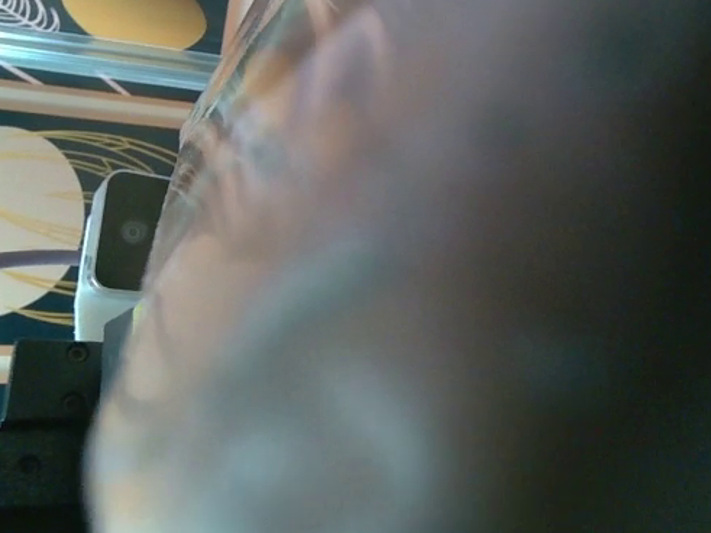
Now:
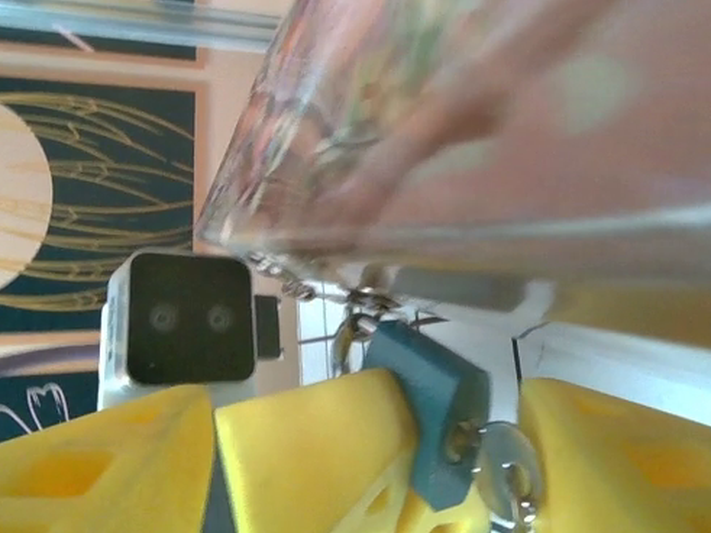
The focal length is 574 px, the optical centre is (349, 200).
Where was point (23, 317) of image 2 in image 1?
[46, 330]
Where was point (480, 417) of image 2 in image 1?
moved
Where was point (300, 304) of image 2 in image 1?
hidden
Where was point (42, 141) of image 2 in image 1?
[78, 172]
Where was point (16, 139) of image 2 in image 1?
[56, 170]
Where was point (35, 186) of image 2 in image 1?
[69, 212]
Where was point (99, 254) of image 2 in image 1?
hidden
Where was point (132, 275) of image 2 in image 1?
moved
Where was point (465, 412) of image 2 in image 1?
moved
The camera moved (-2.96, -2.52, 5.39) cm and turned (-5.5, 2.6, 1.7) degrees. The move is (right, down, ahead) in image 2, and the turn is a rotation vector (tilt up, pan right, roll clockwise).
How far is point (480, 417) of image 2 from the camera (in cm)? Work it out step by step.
Same point in image 1: it moved, so can't triangulate
Depth by eye ≈ 9.6 cm
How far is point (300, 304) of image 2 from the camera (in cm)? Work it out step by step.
Same point in image 1: hidden, so can't triangulate
Depth by eye ≈ 62.1 cm
